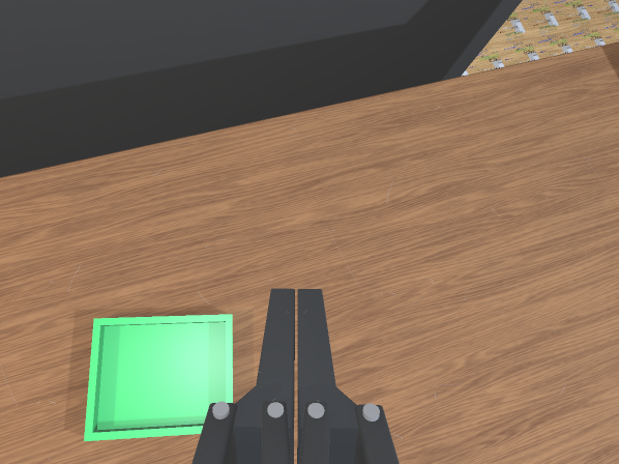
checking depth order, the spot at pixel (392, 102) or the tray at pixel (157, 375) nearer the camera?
the tray at pixel (157, 375)

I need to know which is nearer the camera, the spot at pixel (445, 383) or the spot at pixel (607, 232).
the spot at pixel (445, 383)

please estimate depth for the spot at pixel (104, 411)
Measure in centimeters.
39.0cm

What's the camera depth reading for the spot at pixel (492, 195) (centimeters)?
52.6cm

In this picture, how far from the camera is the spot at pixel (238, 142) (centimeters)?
49.0cm

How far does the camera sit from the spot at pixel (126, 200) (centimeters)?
45.0cm

